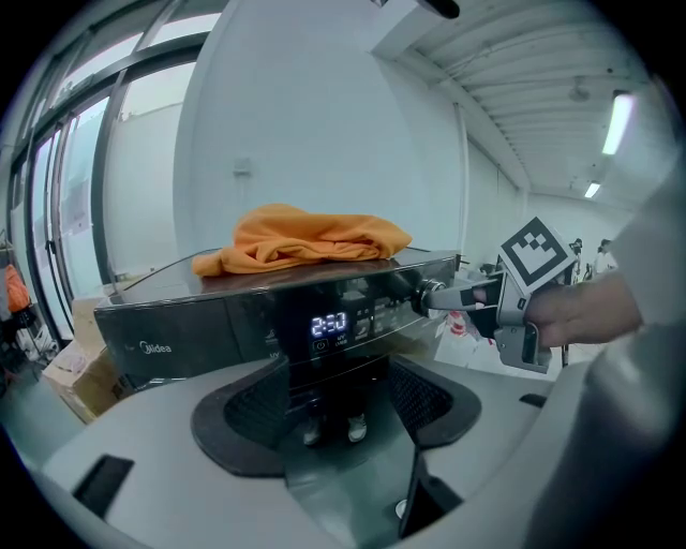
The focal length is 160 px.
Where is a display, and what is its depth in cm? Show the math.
Location: (327, 325)
Edge pixels: (311, 328), (347, 320)
Apparent size = √((347 - 311)² + (328 - 320)²) = 37 px
Actual size ≈ 4.1 cm
Distance = focal length · actual size / apparent size = 160 · 4.1 / 37 = 17.7 cm
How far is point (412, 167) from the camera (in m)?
1.05
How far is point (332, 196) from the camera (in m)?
0.89
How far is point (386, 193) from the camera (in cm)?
102.7
